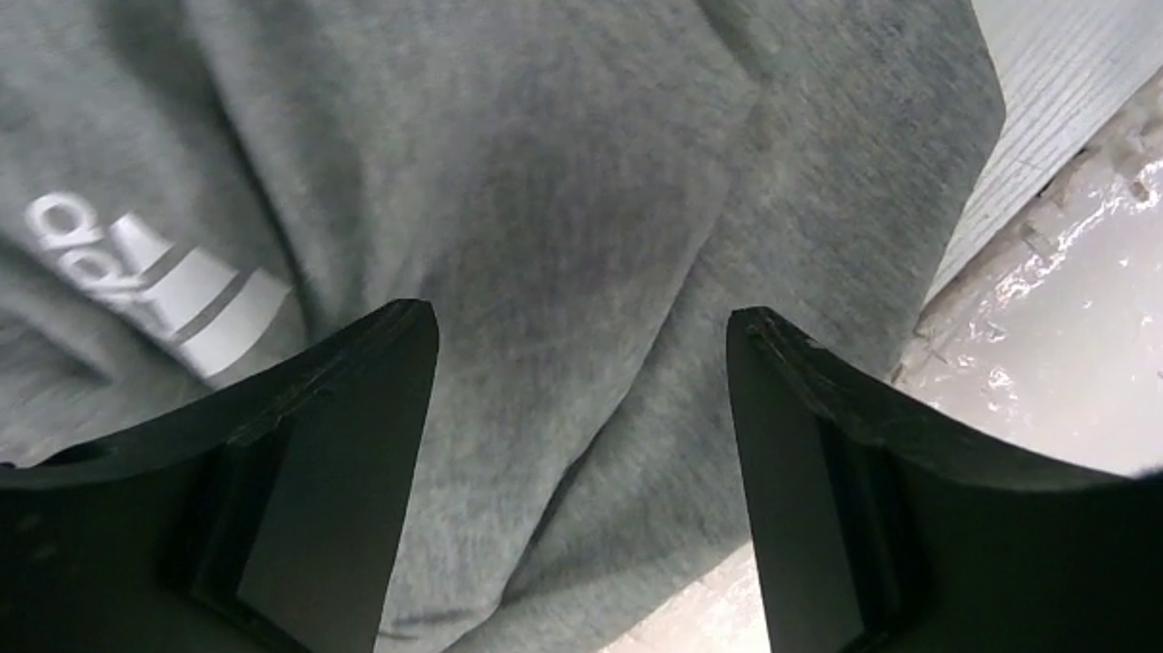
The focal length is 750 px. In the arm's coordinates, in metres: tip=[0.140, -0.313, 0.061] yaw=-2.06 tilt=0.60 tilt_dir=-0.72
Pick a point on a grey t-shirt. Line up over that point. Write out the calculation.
Grey t-shirt: at (355, 45)
Going straight down, the gripper lands at: (571, 295)
Gap right in the picture ≈ -0.041 m
Gap up in the picture ≈ 0.053 m
Picture right, in the arm's axes = (cos(yaw), sin(yaw)) = (cos(-2.06), sin(-2.06)) = (-0.470, -0.883)
Picture up, in the arm's axes = (-sin(yaw), cos(yaw)) = (0.883, -0.470)
Move = gap right * picture right + gap up * picture up = -0.041 * (-0.470, -0.883) + 0.053 * (0.883, -0.470) = (0.066, 0.011) m
New position = tip + move = (0.140, -0.313) + (0.066, 0.011) = (0.206, -0.302) m
Length of the move = sqrt(0.066^2 + 0.011^2) = 0.067 m
Lined up already (within 0.02 m)? 0.067 >= 0.02, so no
